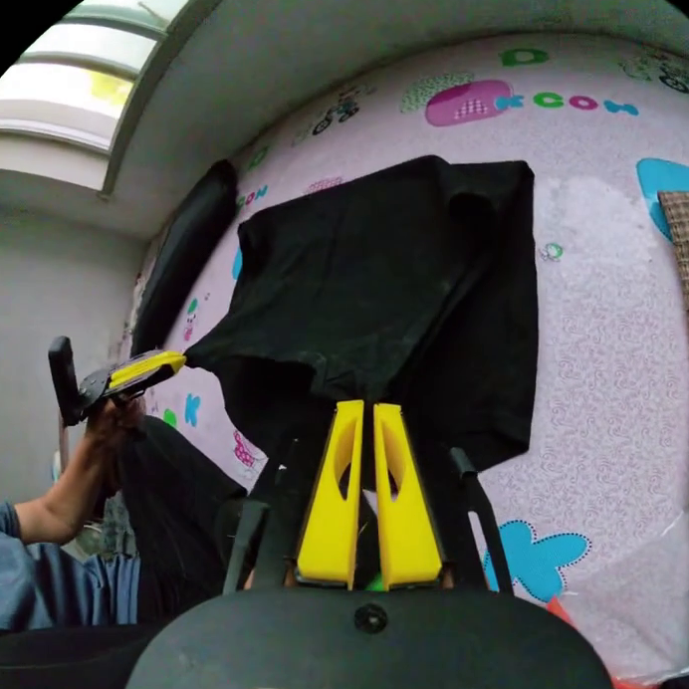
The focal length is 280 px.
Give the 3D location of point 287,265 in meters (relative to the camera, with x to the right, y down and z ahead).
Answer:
(-0.075, -0.104, 0.358)

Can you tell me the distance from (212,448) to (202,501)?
0.362 ft

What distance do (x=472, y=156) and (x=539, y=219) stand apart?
110mm

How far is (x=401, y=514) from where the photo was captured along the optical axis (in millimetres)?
62

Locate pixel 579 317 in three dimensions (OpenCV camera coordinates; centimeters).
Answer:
(16.9, -2.8, 15.8)

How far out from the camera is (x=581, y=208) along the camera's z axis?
16.8 centimetres

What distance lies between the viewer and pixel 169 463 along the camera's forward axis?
0.362 meters

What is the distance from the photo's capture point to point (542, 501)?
14.2 centimetres

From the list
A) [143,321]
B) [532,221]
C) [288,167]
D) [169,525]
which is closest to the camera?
[532,221]

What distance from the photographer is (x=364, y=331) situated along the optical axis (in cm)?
26.1

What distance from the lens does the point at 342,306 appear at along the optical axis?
289 mm

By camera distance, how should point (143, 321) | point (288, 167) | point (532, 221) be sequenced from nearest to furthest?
point (532, 221) → point (288, 167) → point (143, 321)

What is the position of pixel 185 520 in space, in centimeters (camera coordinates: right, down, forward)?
(-23.8, 23.8, 31.2)

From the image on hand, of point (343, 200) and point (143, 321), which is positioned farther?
point (143, 321)

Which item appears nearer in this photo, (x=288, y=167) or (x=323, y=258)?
(x=323, y=258)

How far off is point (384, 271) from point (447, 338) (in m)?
0.096

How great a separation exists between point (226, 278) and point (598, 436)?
58.2cm

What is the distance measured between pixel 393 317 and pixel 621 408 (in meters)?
0.198

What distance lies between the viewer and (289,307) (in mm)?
323

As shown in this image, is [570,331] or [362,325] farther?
[362,325]

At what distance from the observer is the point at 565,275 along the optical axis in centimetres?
17.1

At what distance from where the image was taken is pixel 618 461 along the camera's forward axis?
117 mm

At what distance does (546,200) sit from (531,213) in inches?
0.81
